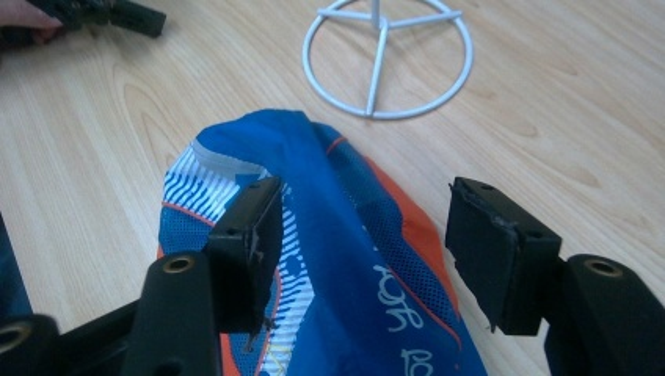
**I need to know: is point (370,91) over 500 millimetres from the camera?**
No.

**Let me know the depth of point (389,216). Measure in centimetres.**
18.2

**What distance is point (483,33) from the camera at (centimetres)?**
28.6

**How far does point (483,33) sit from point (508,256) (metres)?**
0.275

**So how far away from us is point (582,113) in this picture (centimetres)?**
25.0

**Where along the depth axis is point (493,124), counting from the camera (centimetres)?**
25.3

